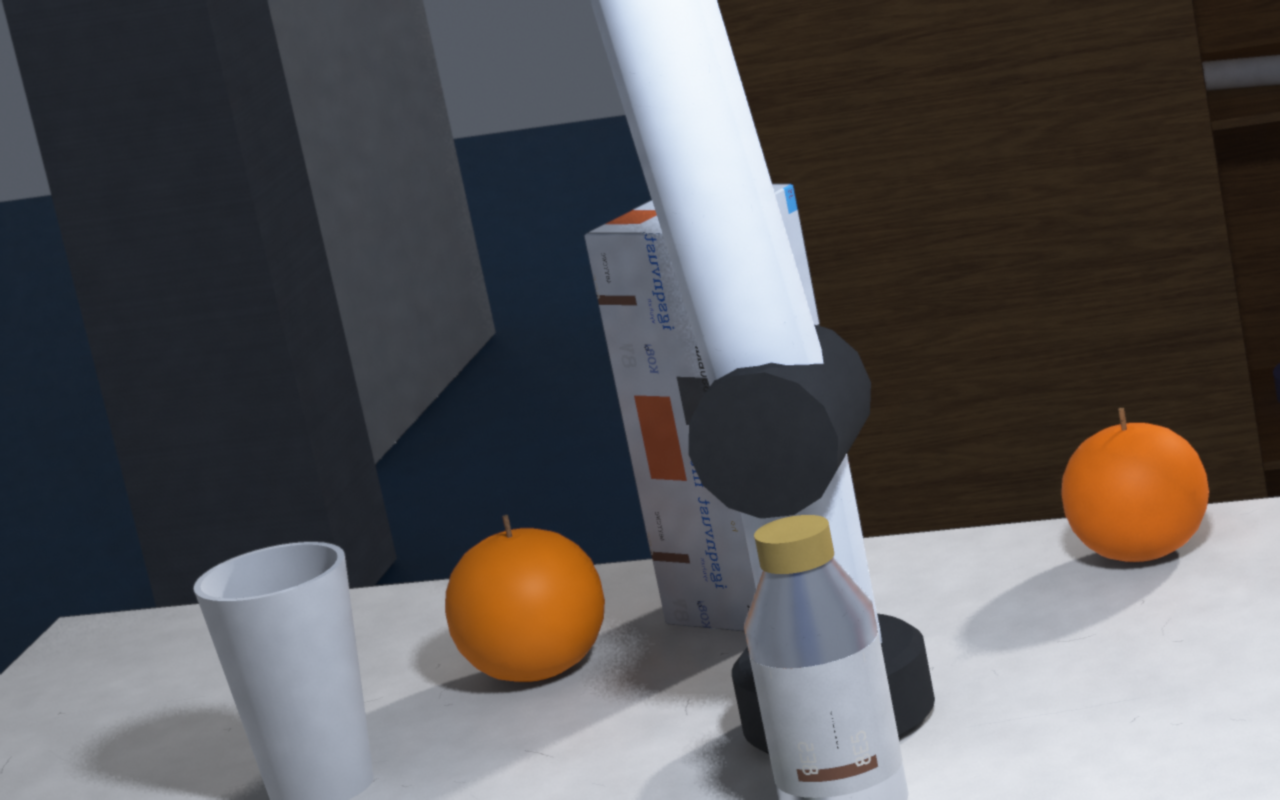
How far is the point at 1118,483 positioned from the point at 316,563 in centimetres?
36.2

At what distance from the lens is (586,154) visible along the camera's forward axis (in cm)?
600.9

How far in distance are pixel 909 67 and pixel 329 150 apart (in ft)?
5.635

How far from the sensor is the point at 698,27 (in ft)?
4.461

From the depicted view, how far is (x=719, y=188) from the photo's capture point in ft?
4.502

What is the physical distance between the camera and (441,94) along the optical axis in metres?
4.865

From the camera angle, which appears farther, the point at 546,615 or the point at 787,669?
the point at 546,615

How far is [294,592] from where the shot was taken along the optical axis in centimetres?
144.8

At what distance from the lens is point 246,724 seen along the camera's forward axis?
1.482 meters

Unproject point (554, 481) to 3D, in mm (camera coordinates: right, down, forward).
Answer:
(-107, 102, 4260)

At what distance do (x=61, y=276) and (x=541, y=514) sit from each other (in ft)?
6.567

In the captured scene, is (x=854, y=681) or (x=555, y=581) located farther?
(x=555, y=581)

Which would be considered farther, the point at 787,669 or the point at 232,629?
the point at 232,629

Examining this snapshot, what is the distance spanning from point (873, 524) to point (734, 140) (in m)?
1.623

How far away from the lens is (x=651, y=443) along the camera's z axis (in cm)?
158.0

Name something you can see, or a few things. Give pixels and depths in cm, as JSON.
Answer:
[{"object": "bottle", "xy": [820, 671], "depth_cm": 133.7}]

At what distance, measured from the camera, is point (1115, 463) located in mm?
1544

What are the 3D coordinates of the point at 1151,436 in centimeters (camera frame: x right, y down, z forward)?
(23.3, 1.7, 155.3)
